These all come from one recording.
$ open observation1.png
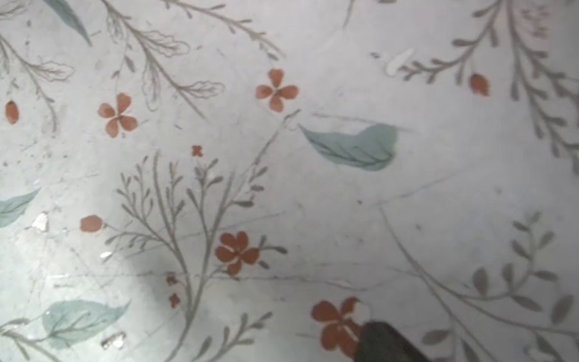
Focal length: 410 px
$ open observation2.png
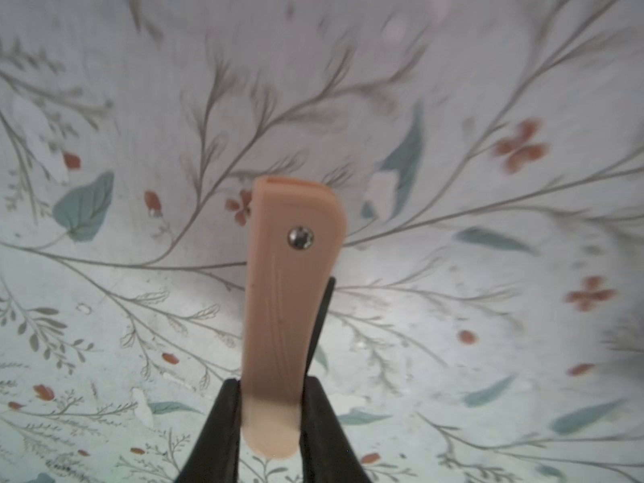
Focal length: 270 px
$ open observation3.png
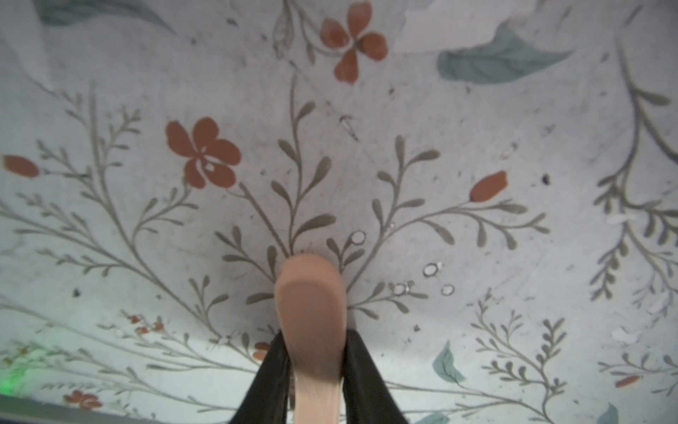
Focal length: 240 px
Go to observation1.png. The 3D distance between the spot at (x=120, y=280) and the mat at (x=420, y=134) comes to 105 millimetres.
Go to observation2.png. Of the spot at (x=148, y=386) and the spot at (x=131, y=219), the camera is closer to the spot at (x=131, y=219).
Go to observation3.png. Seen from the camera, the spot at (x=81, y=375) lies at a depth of 108 millimetres.
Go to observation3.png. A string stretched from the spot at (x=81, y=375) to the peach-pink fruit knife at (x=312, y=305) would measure 117 millimetres.
